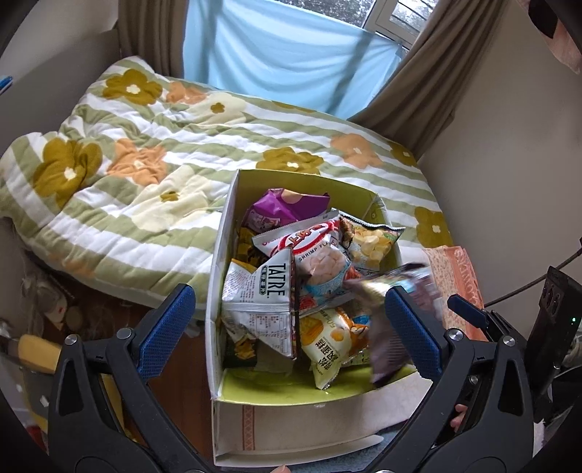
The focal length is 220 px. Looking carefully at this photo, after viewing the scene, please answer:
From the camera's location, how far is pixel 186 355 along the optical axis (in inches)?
29.93

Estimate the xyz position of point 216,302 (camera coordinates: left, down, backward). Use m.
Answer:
(0.081, 0.086, -0.225)

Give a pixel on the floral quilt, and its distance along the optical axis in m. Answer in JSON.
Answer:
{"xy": [120, 189], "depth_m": 0.547}

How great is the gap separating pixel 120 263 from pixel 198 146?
52.0 centimetres

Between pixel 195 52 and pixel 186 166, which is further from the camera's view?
pixel 195 52

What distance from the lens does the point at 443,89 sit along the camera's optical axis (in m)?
0.989

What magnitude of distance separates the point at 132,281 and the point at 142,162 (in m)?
0.438

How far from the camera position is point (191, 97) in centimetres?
90.1

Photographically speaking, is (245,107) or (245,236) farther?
(245,107)

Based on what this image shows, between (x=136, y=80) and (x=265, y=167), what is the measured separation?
0.808 metres

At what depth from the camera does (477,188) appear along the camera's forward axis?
0.898 meters

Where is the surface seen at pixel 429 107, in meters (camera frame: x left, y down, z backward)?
(-0.917, -0.771, -1.129)

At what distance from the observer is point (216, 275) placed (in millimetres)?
232

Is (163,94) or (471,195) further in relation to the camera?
(471,195)

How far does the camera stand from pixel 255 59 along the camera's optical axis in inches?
43.95

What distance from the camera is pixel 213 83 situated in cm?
122.5

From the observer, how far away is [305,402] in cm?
17.0

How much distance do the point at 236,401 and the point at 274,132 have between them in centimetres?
98.5
